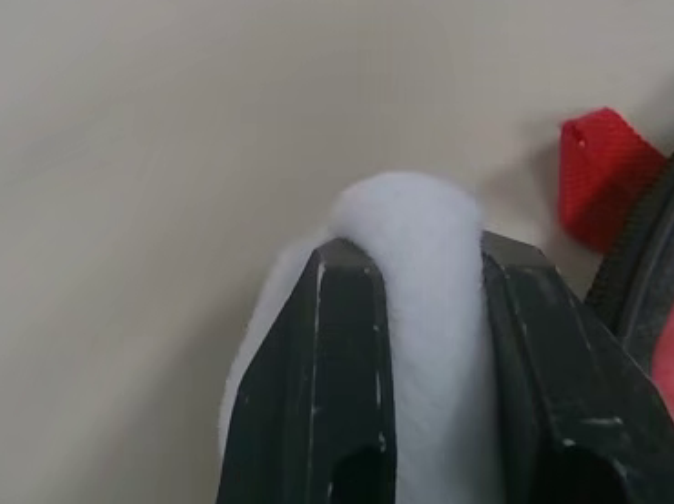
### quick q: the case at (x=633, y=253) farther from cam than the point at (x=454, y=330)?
Yep

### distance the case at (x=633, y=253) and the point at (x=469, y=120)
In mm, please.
Around 42 millimetres

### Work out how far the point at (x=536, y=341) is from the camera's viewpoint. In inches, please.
Around 2.7 inches

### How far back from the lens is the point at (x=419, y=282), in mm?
Around 77 millimetres

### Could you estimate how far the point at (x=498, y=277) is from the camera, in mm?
Around 77 millimetres

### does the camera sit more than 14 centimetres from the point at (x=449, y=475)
Nope

